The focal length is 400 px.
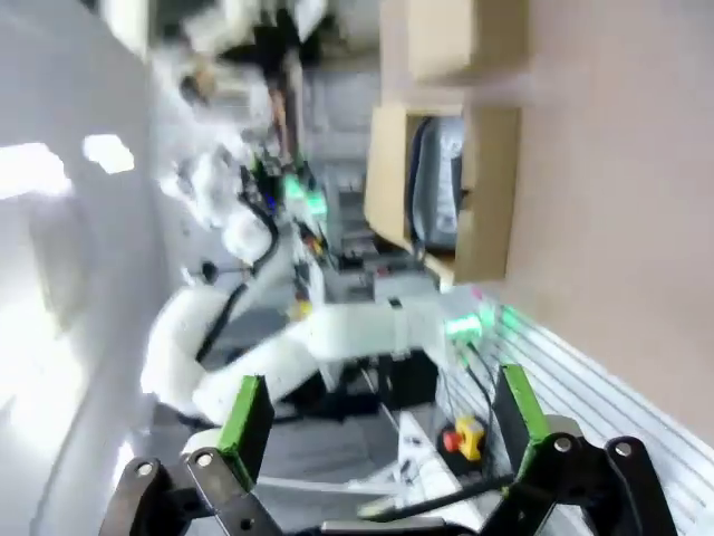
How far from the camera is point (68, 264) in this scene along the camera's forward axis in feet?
8.056

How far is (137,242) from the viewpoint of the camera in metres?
4.103

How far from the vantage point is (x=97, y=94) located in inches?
114.67

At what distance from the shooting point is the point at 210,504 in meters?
0.082

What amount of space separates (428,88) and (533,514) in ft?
2.501

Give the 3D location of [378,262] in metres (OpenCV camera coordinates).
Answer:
(0.128, -0.085, 2.450)

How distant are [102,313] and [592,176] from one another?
141.88 inches

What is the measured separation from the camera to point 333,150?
9.341 feet

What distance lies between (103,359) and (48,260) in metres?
1.114

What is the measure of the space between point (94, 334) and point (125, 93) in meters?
2.668

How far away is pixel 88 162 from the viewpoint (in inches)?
111.58

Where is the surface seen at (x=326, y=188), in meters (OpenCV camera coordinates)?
(-0.173, -0.493, 2.218)

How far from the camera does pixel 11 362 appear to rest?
160.3 centimetres

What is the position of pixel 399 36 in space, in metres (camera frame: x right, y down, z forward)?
(0.093, -0.525, 0.779)

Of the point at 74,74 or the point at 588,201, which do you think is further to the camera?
the point at 74,74

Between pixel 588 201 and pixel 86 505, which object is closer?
pixel 588 201

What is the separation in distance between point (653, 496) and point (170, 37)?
5.462 meters

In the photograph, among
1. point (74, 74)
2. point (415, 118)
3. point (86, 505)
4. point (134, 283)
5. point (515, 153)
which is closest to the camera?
point (515, 153)

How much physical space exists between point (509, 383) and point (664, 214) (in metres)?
0.311

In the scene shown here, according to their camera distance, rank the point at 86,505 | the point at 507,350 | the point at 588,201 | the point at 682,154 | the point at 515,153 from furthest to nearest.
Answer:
the point at 86,505
the point at 507,350
the point at 515,153
the point at 588,201
the point at 682,154

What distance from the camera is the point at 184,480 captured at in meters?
0.092

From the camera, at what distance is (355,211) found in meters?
2.336

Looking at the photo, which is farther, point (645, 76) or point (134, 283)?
point (134, 283)
